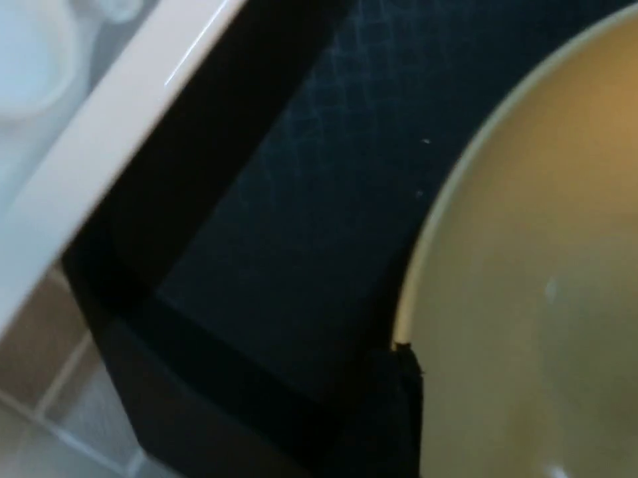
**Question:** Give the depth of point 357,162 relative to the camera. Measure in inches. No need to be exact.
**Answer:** 10 inches

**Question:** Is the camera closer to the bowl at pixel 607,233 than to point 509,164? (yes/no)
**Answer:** no

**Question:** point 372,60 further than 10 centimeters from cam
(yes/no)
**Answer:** yes

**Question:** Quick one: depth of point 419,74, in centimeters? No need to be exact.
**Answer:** 26 centimeters

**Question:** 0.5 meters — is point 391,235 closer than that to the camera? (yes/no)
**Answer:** yes

